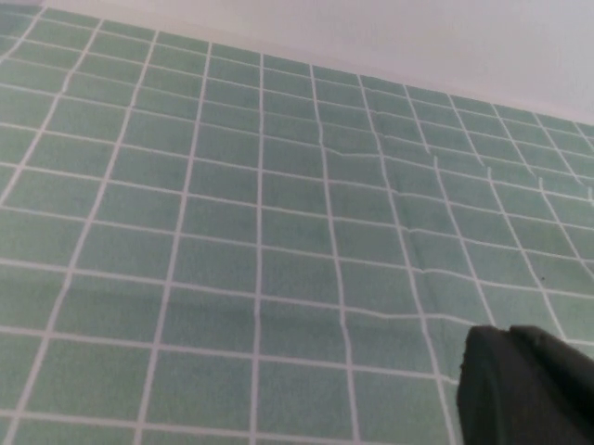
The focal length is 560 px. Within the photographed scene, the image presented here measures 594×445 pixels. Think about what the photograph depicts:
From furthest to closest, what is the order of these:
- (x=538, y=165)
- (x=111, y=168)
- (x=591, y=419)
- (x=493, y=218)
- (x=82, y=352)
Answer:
(x=538, y=165) → (x=493, y=218) → (x=111, y=168) → (x=82, y=352) → (x=591, y=419)

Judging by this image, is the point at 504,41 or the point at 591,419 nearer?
the point at 591,419

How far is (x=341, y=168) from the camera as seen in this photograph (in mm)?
478

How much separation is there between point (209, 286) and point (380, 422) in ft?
0.41

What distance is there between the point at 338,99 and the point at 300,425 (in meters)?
0.39

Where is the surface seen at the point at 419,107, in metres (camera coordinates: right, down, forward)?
(0.142, -0.138, 0.628)

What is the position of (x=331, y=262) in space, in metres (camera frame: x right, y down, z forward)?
(0.028, 0.022, 0.381)

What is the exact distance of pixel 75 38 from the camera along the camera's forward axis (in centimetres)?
53.8

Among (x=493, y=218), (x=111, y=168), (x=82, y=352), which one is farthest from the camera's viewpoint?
(x=493, y=218)

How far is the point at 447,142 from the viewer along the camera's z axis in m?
0.58

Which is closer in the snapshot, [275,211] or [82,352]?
[82,352]

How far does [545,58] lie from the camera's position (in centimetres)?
65.7

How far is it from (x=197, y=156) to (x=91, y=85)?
12.2 cm

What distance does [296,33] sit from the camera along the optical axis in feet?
2.09

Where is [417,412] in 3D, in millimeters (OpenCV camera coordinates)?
(68, 98, 306)

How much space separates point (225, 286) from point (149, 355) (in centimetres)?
6.7

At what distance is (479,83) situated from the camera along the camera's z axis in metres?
0.68

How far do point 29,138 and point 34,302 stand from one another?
0.15 metres

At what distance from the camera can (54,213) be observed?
353 millimetres

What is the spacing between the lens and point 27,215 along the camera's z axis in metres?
0.35

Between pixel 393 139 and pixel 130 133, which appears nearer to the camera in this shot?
pixel 130 133

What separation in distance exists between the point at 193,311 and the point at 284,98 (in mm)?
297

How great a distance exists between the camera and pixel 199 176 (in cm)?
42.0
